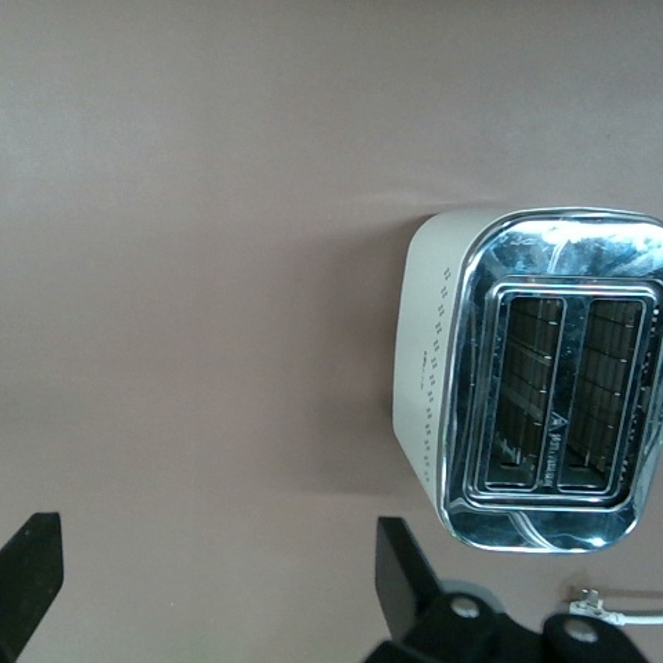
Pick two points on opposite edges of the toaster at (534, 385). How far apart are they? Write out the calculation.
Physical size ≈ 24.3 cm
Endpoints: (516, 550), (554, 209)
Size in the image = √((554 − 516)² + (550 − 209)²) = 343 px
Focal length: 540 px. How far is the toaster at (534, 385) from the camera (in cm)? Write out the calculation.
Distance from the camera = focal length × physical size ÷ size in the image = 540 × 24.3 ÷ 343 = 38.3 cm
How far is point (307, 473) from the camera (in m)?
0.57
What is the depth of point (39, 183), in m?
0.51
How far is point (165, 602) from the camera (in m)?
0.61
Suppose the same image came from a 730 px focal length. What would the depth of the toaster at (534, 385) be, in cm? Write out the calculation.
Distance from the camera = focal length × physical size ÷ size in the image = 730 × 24.3 ÷ 343 = 51.7 cm
